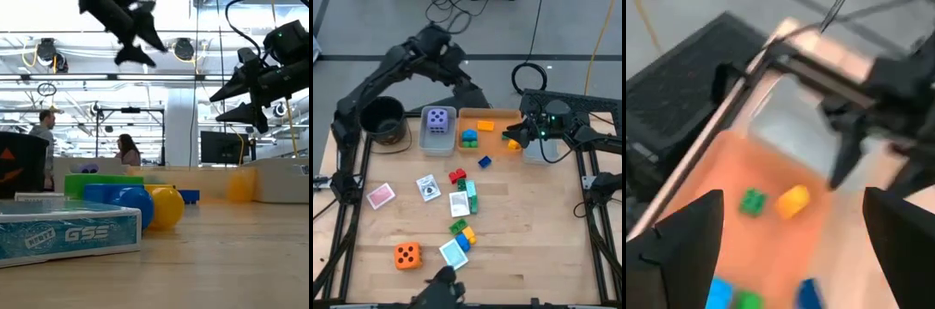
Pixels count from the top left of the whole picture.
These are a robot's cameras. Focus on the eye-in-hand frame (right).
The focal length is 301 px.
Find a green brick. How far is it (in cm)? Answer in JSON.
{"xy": [752, 201], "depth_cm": 43.8}
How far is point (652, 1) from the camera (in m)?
1.881
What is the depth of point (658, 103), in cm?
83.7
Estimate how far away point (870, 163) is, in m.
0.563
